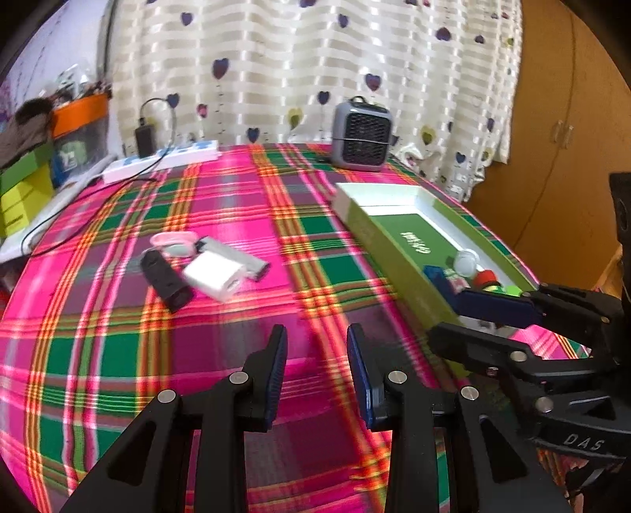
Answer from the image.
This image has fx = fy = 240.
The direct distance between the green box at x=379, y=241 and the plaid desk at x=118, y=355 works out to 0.243 m.
The range from the camera to the white charger at x=215, y=275 is 0.174 m.
In the real scene, the black stick at x=165, y=278 and the point at x=210, y=225 are separated by 0.103 m, point to point.
Measured point to point, the white charger at x=215, y=275 and the point at x=506, y=295 are 0.202 m apart.
A string stretched from the point at x=144, y=272 to the silver stick at x=237, y=257 would measure 0.085 m.
Measured point to point, the point at x=255, y=96 and the point at x=365, y=275 are 0.602 m apart.
From the lens, the green box at x=379, y=241 is about 0.221 m away.
